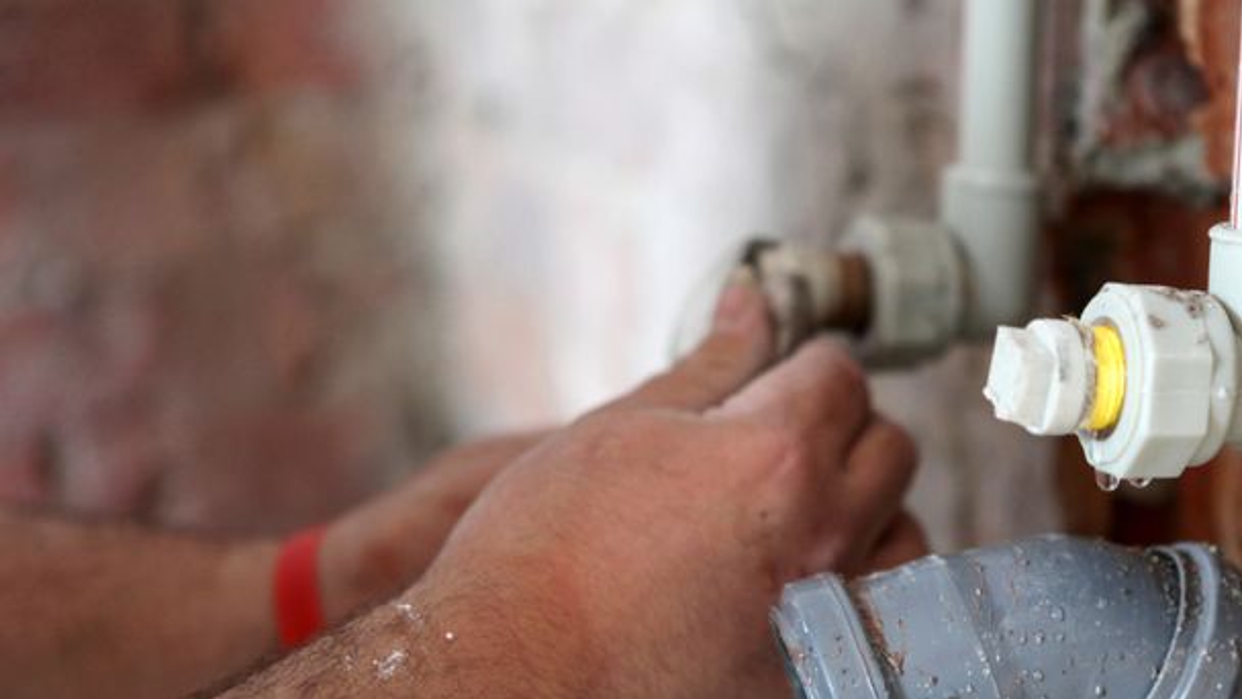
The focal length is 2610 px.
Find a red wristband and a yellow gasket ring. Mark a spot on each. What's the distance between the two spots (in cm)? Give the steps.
Red wristband: pixel (297, 589), depth ~ 80.5 cm
Yellow gasket ring: pixel (1108, 379), depth ~ 55.7 cm
Difference across the image ~ 23.2 cm
Depth difference = 80.5 - 55.7 = 24.8 cm
Total distance = sqrt(difference across the image**2 + depth difference**2) = sqrt(23.2**2 + 24.8**2) = 34.0 cm
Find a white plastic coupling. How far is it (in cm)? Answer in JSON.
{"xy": [1128, 375], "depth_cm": 55.3}
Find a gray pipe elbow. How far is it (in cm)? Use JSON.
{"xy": [971, 667], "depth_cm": 56.5}
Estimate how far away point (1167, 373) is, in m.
0.548
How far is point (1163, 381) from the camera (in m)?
0.547
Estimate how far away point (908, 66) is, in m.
0.823
